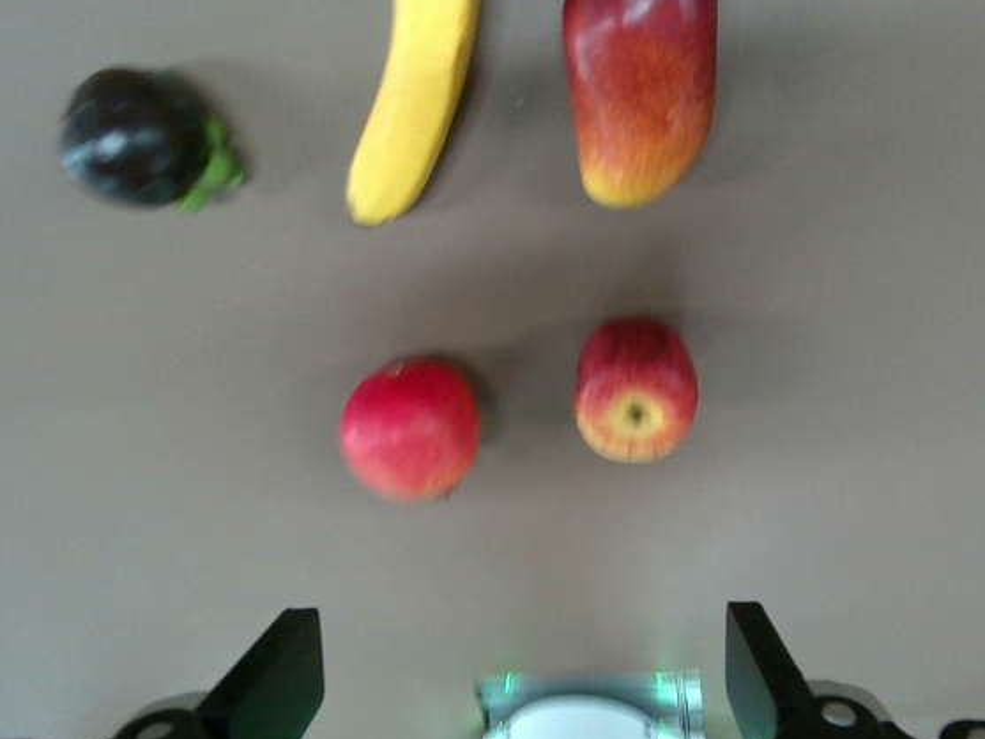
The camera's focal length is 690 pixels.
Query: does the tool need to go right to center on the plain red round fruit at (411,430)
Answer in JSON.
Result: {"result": false}
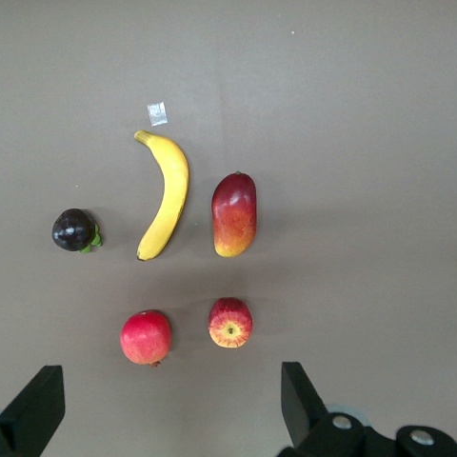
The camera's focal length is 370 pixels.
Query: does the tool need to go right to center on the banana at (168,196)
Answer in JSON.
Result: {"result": false}
